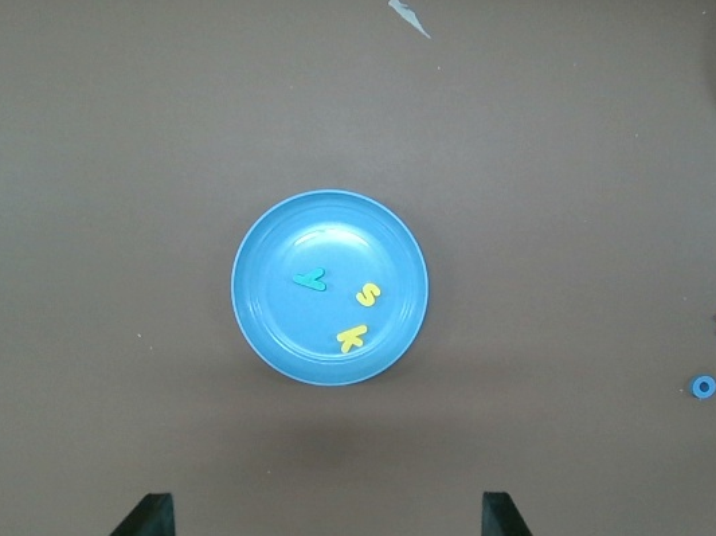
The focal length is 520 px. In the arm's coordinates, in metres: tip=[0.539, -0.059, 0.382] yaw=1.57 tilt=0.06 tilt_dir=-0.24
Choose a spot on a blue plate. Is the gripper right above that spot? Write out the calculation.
Blue plate: pixel (329, 273)
Going straight down, the gripper lands at: (358, 314)
Gap right in the picture ≈ -0.029 m
Gap up in the picture ≈ 0.044 m
Picture right, in the arm's axes = (cos(yaw), sin(yaw)) = (cos(1.57), sin(1.57)) = (0.001, 1.000)
Picture up, in the arm's axes = (-sin(yaw), cos(yaw)) = (-1.000, 0.001)
Move = gap right · picture right + gap up · picture up = -0.029 · (0.001, 1.000) + 0.044 · (-1.000, 0.001) = (-0.044, -0.029) m
Target = tip + move = (0.539, -0.059) + (-0.044, -0.029) = (0.495, -0.088) m
Distance to move = √((-0.044)² + (-0.029)²) = 0.053 m
Lined up (within 0.02 m)? 0.053 ≥ 0.02, so no
